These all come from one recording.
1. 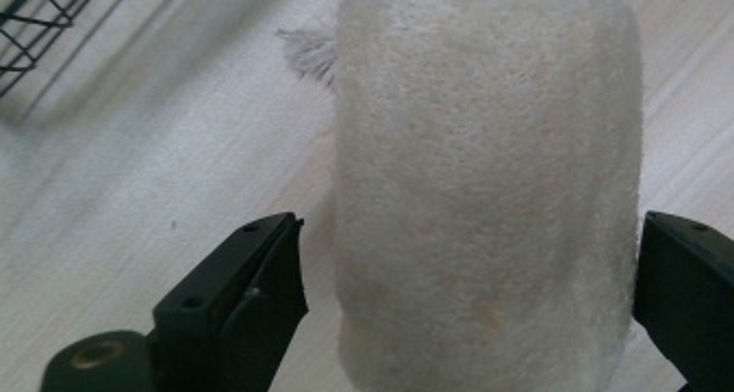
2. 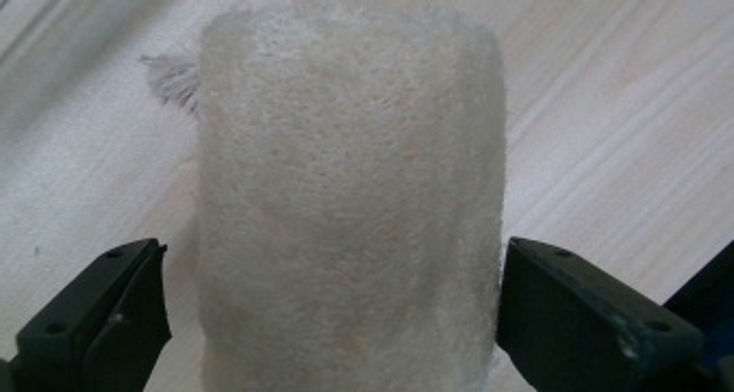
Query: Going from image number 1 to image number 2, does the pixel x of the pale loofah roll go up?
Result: no
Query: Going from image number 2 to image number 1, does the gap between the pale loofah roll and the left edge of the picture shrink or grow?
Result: grow
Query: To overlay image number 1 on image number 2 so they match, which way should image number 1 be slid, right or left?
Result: left
